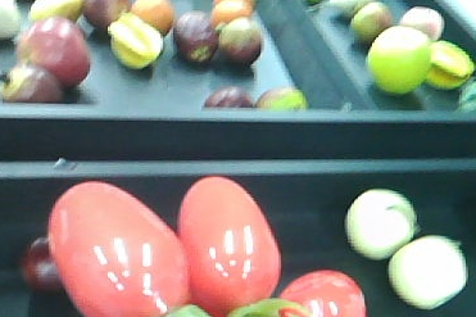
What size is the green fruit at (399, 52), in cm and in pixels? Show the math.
Real size: about 11.6 cm
Edges: (399, 26), (399, 94)
Size in pixels = 94 - 26 = 68 px
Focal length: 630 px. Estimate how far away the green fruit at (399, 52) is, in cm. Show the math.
Distance = focal length * real size / size in pixels = 630 * 11.6 / 68 = 107.5 cm
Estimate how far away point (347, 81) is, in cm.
106.2
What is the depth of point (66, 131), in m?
0.793
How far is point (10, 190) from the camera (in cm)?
70.3
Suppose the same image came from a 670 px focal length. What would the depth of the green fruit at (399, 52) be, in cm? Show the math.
Distance = focal length * real size / size in pixels = 670 * 11.6 / 68 = 114.3 cm
